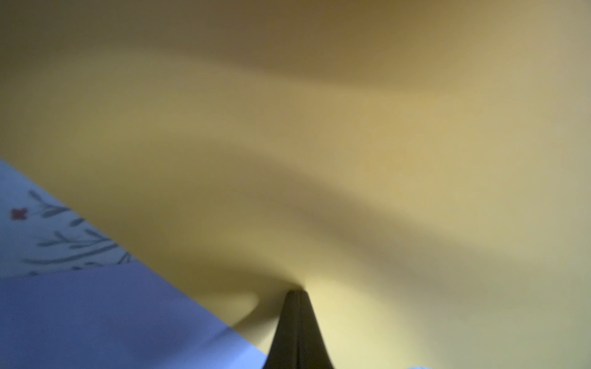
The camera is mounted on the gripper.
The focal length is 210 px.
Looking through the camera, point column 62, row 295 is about 3 inches away.
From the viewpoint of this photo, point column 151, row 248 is 3 inches away.
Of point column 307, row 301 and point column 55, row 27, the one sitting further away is point column 307, row 301.
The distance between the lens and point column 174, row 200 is 3 inches.
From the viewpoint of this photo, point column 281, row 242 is 3 inches away.
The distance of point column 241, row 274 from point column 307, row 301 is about 1 inch.
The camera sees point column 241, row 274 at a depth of 3 inches.
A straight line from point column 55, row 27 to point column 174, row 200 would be 2 inches long.
